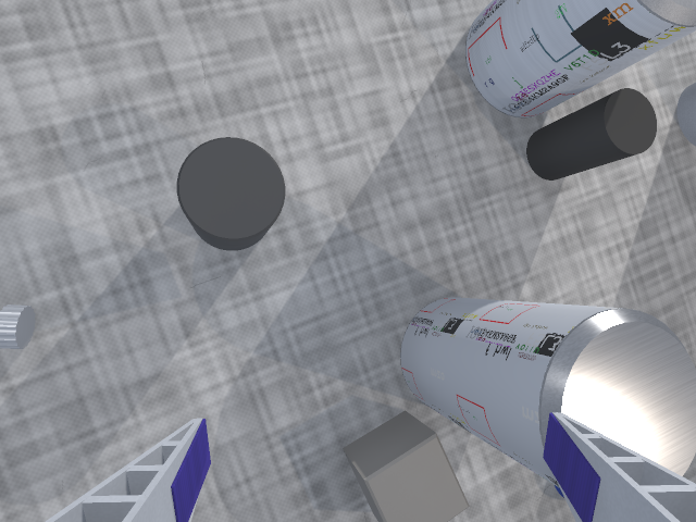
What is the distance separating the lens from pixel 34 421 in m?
0.199

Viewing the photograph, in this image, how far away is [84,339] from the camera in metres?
0.206

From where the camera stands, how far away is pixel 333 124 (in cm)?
24.4

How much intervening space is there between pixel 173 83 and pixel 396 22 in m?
0.134

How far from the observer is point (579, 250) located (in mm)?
285

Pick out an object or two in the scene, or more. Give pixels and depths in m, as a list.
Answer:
- can (554,370): 0.135 m
- cylinder (231,193): 0.173 m
- block (406,472): 0.203 m

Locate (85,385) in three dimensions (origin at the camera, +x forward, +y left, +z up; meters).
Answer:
(0.205, 0.125, -0.059)

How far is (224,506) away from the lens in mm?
219

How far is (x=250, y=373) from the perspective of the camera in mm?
226

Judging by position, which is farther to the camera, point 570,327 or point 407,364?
point 407,364

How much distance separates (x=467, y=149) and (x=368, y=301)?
11.3cm

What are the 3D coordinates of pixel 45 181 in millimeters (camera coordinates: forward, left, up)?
(205, 143, 38)

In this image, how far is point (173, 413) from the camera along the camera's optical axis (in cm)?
21.5

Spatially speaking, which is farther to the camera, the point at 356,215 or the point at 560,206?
the point at 560,206

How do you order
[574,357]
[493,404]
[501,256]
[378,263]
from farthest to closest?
[501,256] > [378,263] > [493,404] > [574,357]

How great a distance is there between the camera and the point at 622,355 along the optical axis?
0.455ft

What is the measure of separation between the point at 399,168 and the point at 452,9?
109 mm

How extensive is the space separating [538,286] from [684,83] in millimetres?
198
